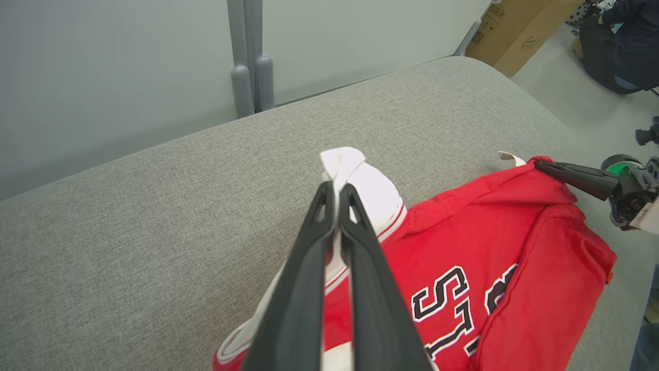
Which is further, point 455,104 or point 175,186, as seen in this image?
point 455,104

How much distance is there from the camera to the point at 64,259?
170 mm

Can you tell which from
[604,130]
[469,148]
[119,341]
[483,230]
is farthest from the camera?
[604,130]

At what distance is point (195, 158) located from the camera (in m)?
0.24

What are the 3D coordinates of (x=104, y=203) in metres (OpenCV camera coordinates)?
(-0.182, 0.021, 0.199)

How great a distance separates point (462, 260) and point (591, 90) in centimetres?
165.9

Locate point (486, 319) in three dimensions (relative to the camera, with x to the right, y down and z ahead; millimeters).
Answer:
(133, 120, 206)

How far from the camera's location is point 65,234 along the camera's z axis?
180 mm

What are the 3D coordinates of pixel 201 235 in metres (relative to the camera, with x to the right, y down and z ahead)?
(-0.101, 0.046, 0.199)

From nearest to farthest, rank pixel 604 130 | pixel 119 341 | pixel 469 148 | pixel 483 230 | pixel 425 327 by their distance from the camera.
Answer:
pixel 119 341 → pixel 425 327 → pixel 483 230 → pixel 469 148 → pixel 604 130

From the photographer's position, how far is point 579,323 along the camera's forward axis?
22.4 cm

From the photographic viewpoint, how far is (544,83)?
1142 millimetres

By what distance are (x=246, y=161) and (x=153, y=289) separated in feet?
0.42

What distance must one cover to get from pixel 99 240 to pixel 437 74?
46.9cm

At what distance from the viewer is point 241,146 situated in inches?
10.14

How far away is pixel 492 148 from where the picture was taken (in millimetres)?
335

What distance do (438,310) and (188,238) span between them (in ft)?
0.68

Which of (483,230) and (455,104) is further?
(455,104)

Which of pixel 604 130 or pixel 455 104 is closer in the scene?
pixel 455 104

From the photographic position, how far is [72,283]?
0.16 m

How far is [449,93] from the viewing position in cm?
38.4

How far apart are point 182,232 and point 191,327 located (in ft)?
0.23

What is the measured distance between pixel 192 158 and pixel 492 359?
30.6 cm
